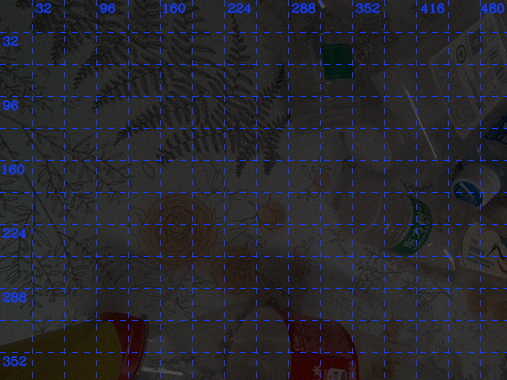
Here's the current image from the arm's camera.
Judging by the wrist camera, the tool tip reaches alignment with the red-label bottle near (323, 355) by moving down.
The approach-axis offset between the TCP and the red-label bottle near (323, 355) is 7.1 cm.
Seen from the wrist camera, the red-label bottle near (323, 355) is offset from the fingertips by 0.6 cm right.
